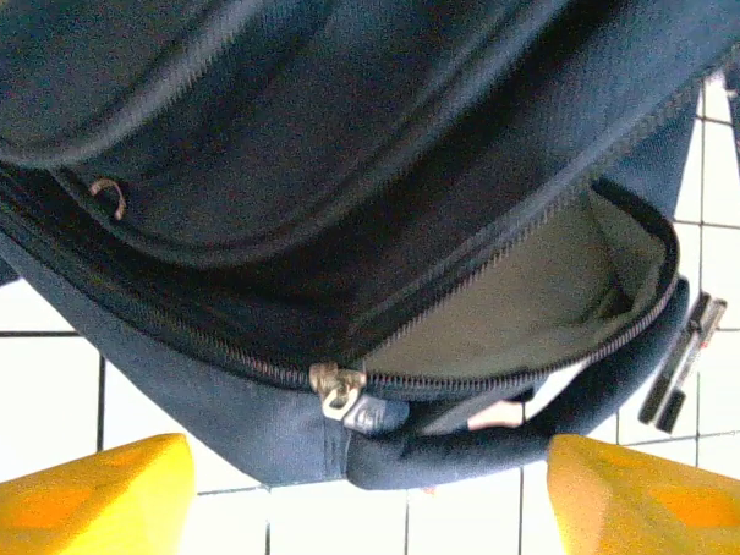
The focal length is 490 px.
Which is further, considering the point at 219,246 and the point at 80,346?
the point at 80,346

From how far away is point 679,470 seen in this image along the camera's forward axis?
0.08m

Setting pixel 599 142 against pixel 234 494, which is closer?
pixel 599 142

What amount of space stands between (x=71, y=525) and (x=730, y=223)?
0.57 m

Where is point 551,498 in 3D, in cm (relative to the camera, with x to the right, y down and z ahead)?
(3.5, 4.3, 9.3)

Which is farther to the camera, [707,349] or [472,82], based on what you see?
[707,349]

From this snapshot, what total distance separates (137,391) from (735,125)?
22.46 inches

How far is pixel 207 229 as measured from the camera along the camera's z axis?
101 mm

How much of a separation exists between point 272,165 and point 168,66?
0.084ft

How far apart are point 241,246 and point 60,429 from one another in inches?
9.69

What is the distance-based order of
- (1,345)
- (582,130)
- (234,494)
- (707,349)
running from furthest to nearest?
(707,349) > (234,494) > (1,345) > (582,130)

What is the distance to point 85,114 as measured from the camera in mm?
84

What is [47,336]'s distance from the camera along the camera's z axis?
268 mm

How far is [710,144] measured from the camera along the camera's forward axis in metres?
0.46

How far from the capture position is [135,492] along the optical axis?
6.9 centimetres

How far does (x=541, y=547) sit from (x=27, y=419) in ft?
1.25

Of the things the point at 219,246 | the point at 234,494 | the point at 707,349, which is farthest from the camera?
the point at 707,349

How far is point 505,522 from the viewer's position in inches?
14.83

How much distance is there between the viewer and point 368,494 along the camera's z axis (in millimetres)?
337

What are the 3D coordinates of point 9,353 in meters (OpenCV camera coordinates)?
(-0.200, 0.042, 0.261)

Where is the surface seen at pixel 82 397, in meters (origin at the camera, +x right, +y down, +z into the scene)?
(-0.166, 0.070, 0.274)

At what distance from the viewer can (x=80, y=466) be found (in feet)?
0.24

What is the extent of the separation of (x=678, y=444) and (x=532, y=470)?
0.535 ft
